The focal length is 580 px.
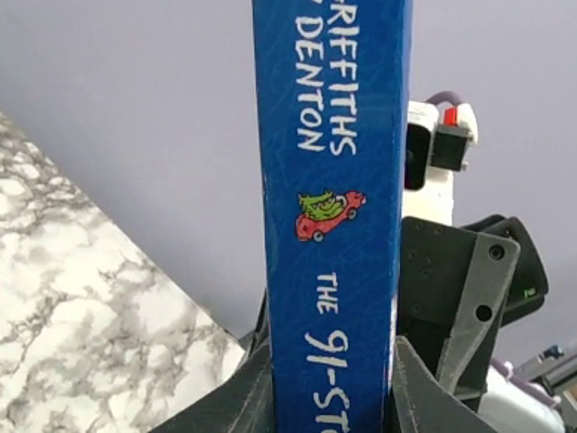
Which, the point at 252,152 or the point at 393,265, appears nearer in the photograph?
the point at 393,265

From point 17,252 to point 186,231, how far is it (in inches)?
8.75

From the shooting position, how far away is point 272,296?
0.10 m

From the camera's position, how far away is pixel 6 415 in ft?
1.64

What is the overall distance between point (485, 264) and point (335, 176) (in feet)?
0.62

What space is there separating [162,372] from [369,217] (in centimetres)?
60.8

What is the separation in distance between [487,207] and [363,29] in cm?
64.9

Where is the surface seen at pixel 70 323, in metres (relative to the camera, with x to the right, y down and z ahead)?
(-0.219, 0.110, 0.613)

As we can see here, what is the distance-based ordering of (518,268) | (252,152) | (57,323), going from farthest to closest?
(252,152) → (57,323) → (518,268)

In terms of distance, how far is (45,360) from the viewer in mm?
562

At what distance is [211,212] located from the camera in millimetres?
782

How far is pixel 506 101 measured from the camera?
2.119ft

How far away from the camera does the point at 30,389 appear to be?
1.741 feet

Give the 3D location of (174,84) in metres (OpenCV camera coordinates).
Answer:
(-0.132, -0.155, 0.734)

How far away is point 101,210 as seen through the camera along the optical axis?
0.79 meters

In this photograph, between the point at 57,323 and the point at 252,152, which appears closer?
the point at 57,323

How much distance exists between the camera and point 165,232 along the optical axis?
2.643 ft

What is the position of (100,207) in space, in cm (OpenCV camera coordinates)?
(-24.3, -0.9, 80.4)

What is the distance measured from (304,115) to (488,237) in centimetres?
20.0

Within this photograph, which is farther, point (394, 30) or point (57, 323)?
point (57, 323)

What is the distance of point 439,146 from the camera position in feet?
0.95

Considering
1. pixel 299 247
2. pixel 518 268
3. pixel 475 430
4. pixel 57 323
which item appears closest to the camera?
pixel 475 430

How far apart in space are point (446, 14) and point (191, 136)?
335mm
